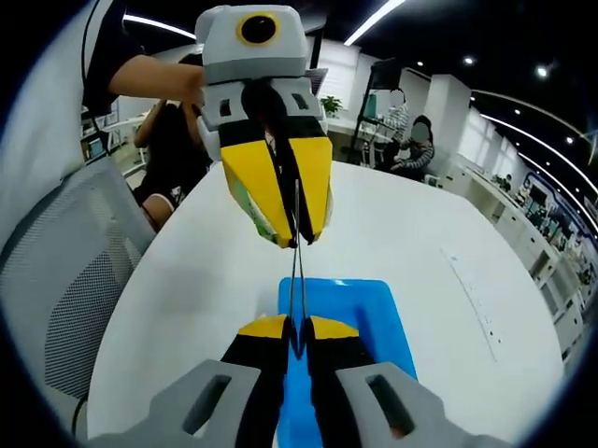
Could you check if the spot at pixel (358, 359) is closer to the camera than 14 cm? Yes.
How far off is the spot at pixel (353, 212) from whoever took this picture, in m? 0.420 m.
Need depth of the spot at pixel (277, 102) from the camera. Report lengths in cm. 10.6 cm.
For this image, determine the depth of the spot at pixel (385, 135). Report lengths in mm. 1909 mm.
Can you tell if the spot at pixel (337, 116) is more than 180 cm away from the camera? Yes.
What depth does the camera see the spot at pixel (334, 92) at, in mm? 3408 mm.
